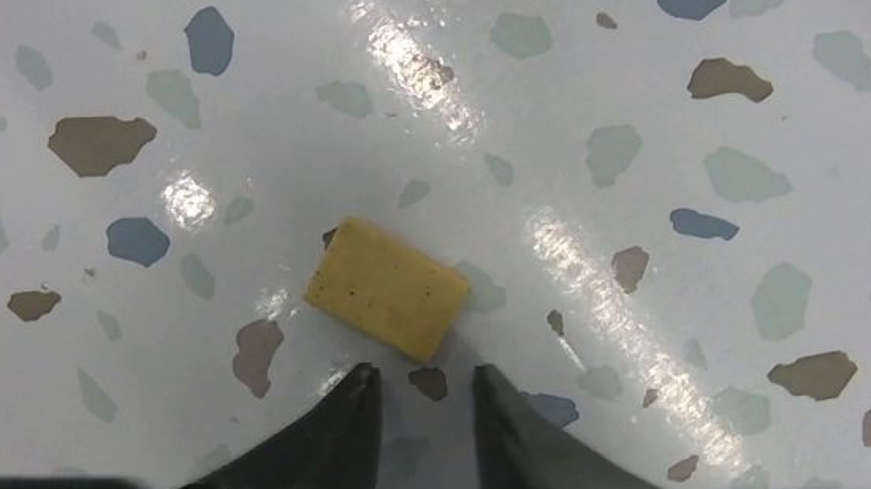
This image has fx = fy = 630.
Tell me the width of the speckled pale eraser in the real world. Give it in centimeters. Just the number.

2.1

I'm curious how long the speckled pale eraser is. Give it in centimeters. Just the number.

3.3

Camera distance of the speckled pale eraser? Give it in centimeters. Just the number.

14.1

